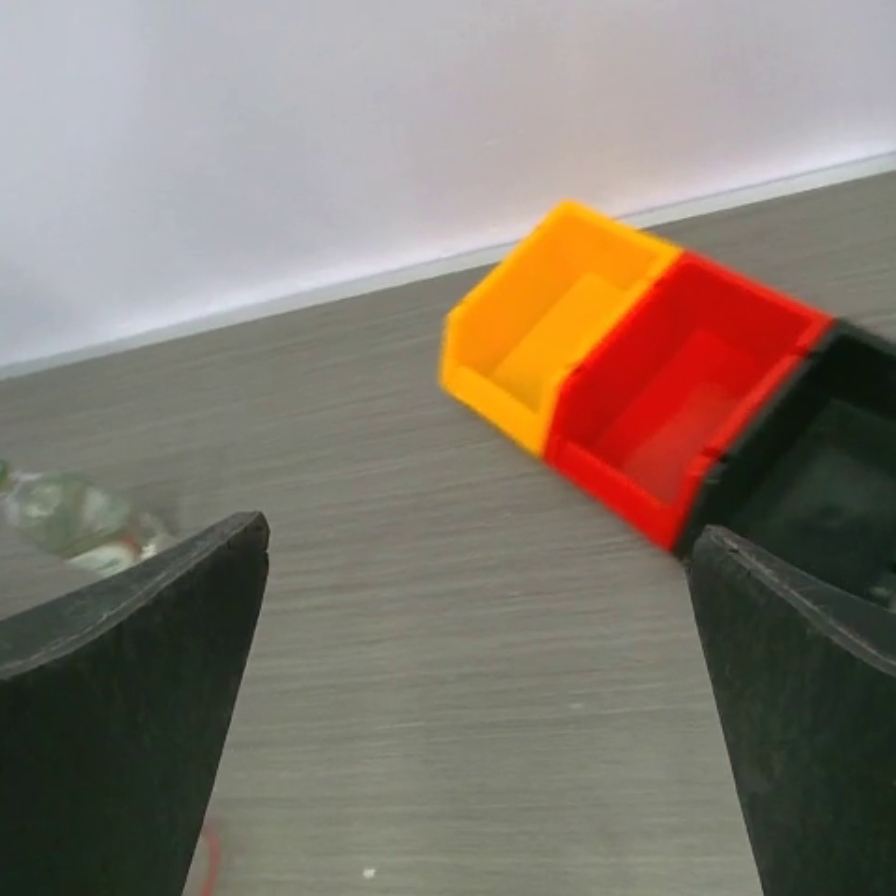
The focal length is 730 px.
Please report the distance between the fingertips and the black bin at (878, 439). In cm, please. Something like 42.7 centimetres.
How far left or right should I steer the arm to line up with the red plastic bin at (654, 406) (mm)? 128 millimetres to the right, approximately.
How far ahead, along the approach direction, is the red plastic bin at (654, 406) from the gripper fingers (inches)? It's 11.9 inches.
